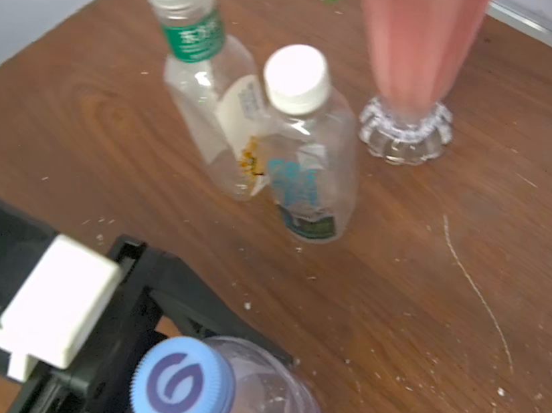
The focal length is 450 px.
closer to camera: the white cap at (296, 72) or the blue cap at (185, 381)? Between the white cap at (296, 72) and the blue cap at (185, 381), the lens is nearest to the blue cap.
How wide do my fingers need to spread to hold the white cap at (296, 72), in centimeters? To fit around the white cap at (296, 72), the fingers should spread 4.1 cm.
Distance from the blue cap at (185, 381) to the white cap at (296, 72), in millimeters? Between the white cap at (296, 72) and the blue cap at (185, 381), the distance is 206 mm.
